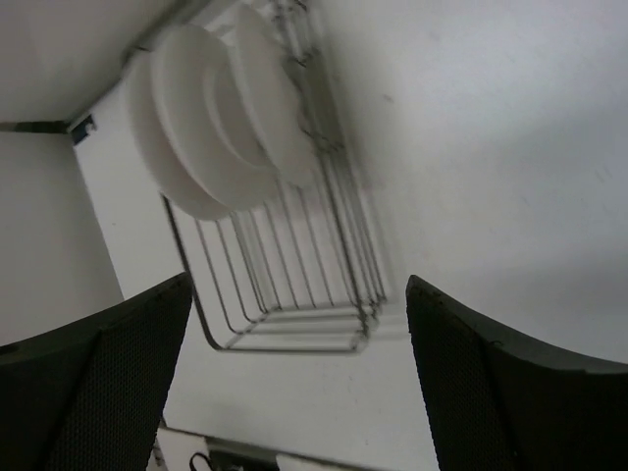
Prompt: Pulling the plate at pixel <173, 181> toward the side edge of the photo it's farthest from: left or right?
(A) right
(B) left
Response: (A)

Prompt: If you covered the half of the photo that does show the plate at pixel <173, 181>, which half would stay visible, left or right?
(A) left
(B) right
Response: (B)

